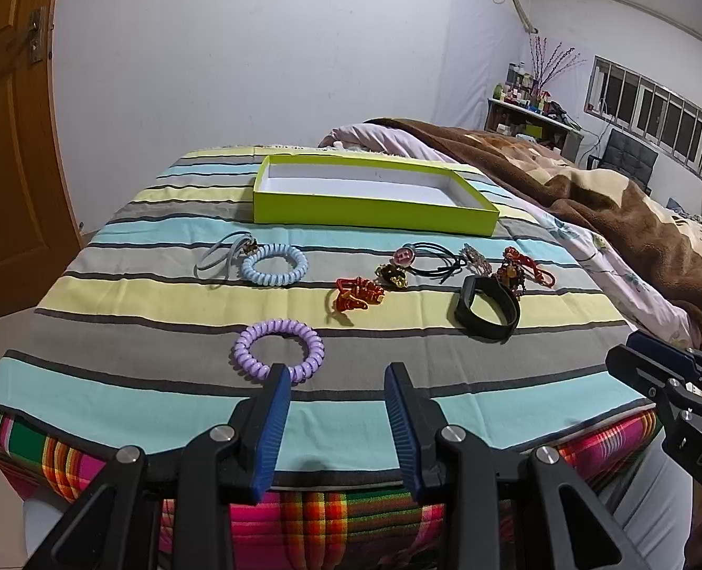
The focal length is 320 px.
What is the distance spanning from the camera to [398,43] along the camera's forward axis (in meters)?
1.399

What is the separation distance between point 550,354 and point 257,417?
230 millimetres

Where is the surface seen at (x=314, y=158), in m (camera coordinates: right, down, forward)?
(-0.050, -0.178, 0.426)

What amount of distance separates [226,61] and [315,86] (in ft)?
1.493

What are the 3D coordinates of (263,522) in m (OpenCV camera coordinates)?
(-0.039, 0.108, 0.113)

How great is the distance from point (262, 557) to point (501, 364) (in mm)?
191

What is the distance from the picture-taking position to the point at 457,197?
44.5 cm

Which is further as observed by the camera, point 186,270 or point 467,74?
point 467,74

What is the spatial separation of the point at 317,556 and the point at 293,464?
0.052m

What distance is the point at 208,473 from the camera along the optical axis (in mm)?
59

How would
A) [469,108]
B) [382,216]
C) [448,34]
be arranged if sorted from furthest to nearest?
[469,108], [448,34], [382,216]

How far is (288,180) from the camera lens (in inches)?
16.69

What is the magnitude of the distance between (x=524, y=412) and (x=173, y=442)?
20.3 cm

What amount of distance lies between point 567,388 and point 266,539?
217 millimetres

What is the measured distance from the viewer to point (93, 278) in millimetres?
217

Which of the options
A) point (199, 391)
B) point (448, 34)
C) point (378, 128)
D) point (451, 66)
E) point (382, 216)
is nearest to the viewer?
point (199, 391)

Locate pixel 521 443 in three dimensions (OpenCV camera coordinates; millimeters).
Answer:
(100, 91, 152)

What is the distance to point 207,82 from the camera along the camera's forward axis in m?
1.033

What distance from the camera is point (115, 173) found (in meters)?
1.008

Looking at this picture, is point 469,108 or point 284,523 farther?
point 469,108

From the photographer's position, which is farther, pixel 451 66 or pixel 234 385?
pixel 451 66

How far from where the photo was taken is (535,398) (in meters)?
0.180

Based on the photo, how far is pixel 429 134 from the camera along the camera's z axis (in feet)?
2.710
